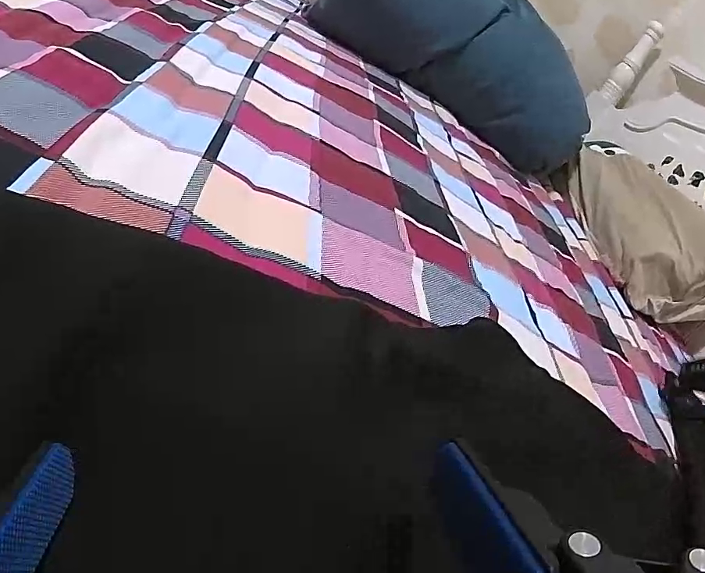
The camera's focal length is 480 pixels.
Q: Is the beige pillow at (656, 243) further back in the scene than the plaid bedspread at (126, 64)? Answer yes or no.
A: yes
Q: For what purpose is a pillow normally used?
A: Supporting the head during sleep.
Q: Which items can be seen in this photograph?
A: A plaid bedspread, a dark teal pillow, a beige pillow, a white headboard, black fabric and blue gripper tips are visible.
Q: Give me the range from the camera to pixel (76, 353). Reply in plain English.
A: It's roughly 4.4 in from the lens.
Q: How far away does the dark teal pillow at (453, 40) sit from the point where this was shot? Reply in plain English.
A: The dark teal pillow at (453, 40) sits about 27.5 in away.
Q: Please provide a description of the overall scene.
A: The photograph shows a bed with a multicoloured plaid cover, a dark teal pillow and a beige pillow near a white headboard. A large piece of black fabric fills much of the foreground. The blue-tipped jaws of a gripper are visible along the lower edge.
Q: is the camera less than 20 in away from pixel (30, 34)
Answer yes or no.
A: yes
